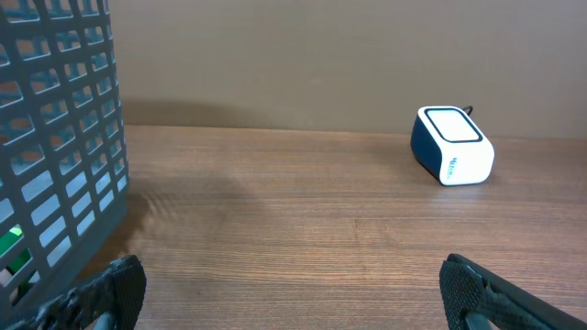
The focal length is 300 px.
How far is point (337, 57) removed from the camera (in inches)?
21.74

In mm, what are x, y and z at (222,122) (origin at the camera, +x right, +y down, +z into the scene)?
(-150, -91, 623)

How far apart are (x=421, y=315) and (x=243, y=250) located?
187mm

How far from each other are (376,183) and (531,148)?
37.9 cm

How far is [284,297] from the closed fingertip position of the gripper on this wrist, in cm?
20.6

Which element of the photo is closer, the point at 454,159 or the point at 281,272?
the point at 281,272

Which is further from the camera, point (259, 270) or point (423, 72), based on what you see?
point (423, 72)

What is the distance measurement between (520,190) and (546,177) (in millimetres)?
85

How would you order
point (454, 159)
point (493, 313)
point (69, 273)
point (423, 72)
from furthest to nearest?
point (423, 72) → point (454, 159) → point (69, 273) → point (493, 313)

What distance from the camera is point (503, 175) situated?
490mm

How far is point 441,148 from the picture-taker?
0.44m

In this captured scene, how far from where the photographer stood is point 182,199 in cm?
40.5

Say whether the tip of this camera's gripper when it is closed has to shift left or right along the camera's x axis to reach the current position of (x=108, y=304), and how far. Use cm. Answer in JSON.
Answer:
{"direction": "left", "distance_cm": 4.8}

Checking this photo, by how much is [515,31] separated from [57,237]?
71.8 cm

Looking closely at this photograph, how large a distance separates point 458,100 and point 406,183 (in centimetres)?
25.7

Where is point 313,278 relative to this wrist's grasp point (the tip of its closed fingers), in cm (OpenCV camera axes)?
(2.0, 8.0, 20.6)

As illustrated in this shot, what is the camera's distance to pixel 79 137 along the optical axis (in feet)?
0.85

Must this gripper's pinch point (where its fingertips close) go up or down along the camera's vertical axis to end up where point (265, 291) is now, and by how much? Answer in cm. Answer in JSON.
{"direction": "down", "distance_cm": 8.7}

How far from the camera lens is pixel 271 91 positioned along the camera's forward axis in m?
0.59

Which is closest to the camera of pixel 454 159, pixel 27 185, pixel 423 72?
pixel 27 185

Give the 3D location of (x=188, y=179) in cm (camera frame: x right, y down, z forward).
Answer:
(-15.9, 2.0, 44.8)

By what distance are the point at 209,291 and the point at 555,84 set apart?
712mm

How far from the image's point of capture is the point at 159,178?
448 mm

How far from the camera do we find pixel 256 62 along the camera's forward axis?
55.9 cm

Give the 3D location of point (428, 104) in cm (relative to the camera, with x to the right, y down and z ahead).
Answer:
(27.1, -12.5, 59.6)

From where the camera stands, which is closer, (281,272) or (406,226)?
(281,272)

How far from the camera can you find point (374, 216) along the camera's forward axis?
0.39m
